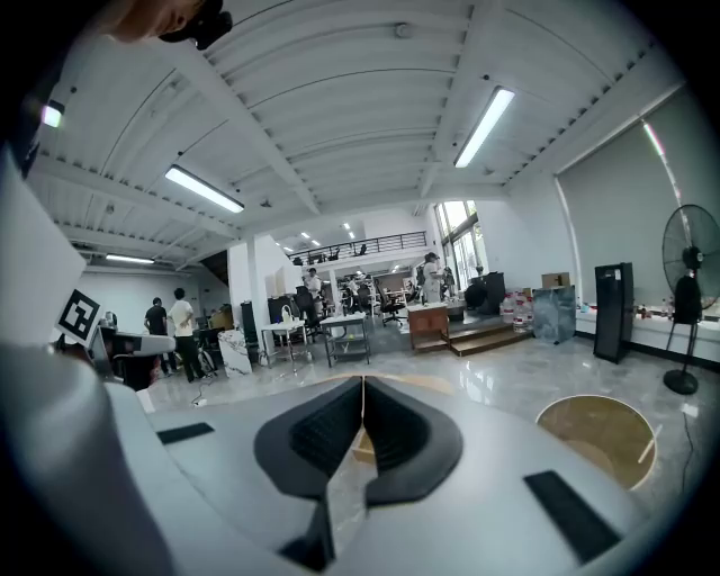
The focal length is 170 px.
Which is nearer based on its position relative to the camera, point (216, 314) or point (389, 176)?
point (389, 176)

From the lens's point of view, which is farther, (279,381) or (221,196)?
(279,381)

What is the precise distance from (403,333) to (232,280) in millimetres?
3939

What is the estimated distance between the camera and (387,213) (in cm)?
537.5

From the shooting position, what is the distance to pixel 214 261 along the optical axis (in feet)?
12.964

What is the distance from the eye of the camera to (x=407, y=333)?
2975mm

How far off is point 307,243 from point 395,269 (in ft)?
10.373

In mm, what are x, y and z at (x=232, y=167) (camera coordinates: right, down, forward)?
(-1611, -1536, 1522)

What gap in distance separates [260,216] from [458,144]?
3.555 meters

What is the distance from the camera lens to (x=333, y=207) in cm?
296.0

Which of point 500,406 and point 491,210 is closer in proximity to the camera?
point 500,406

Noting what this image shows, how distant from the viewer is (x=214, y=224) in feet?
8.289

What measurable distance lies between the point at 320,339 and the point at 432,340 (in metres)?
2.231

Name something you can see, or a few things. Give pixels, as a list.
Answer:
- tub (596, 433)

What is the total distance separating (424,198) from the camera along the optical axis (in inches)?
110.60

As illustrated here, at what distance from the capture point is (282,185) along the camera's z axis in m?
2.193

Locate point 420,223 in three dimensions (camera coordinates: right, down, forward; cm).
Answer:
(193.8, -228.3, 535.7)

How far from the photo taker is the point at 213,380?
89.11 inches
